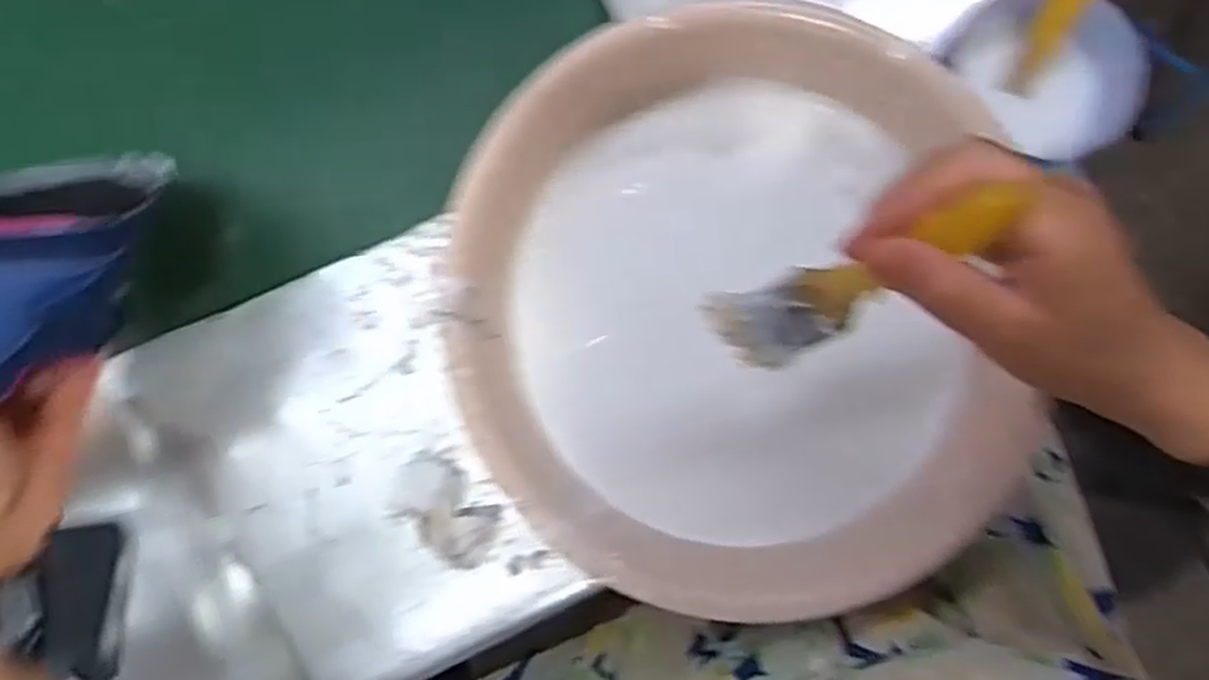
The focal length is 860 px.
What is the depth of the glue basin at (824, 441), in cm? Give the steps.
Endpoints: (744, 3), (744, 623)
Physical size ≈ 34.9 cm
Apparent size = 623 - 3 = 620 px
Distance from the camera = focal length × physical size / apparent size = 860 × 34.9 / 620 = 48.4 cm
